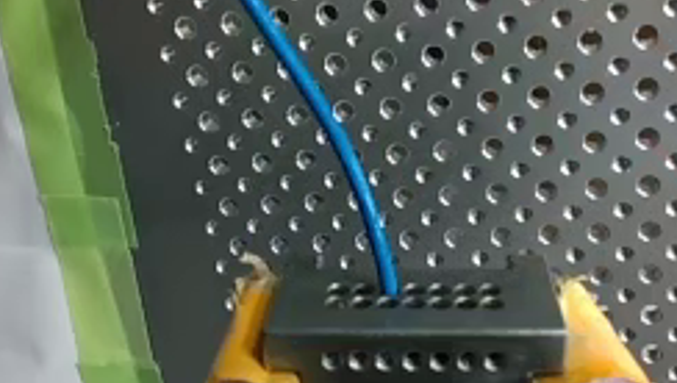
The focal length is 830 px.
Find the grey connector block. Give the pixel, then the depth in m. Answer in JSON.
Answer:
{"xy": [414, 331], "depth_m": 0.113}

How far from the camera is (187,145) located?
1.213 feet

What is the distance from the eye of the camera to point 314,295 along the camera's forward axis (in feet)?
0.41

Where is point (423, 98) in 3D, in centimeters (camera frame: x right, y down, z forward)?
(3.4, -3.7, 33.5)

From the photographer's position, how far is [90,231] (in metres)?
0.40

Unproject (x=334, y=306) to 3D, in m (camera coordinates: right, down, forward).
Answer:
(-0.001, 0.017, 0.120)

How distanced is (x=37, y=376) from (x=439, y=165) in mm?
249

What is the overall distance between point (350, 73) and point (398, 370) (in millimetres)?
234

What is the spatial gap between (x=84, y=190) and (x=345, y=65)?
13.8 centimetres

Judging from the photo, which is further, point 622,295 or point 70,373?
point 70,373

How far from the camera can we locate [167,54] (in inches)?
14.02

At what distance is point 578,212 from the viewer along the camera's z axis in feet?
1.12

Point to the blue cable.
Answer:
(284, 54)

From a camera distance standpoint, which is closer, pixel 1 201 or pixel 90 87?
pixel 90 87

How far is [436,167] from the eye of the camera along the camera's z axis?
346 millimetres

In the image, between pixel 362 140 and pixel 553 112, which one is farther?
pixel 362 140

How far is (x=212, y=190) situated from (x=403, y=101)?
0.320 ft

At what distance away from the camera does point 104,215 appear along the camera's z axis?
39.5 centimetres

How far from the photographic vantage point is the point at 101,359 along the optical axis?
1.417 feet
